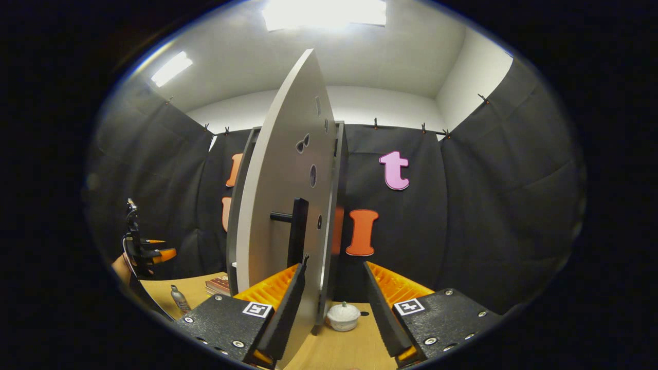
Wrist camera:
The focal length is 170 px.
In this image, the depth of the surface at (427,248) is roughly 30 inches.
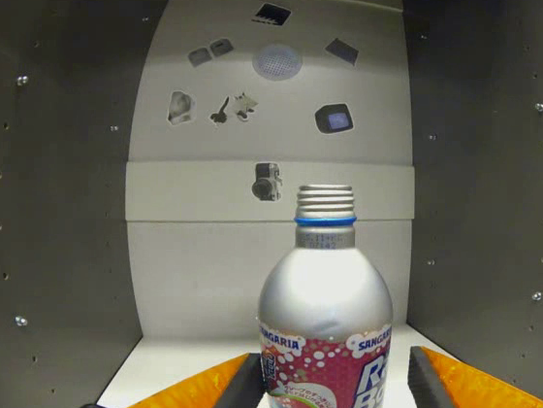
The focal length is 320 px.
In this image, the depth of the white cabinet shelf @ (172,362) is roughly 11 inches.
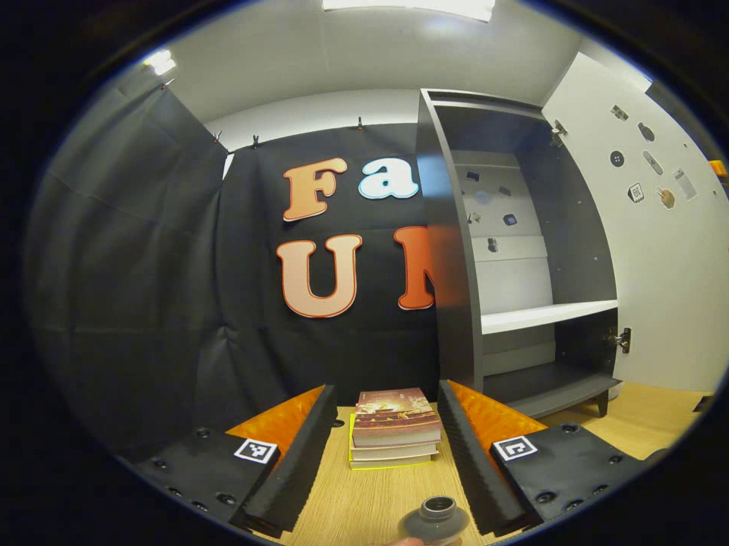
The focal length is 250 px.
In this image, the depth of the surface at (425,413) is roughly 17 inches.
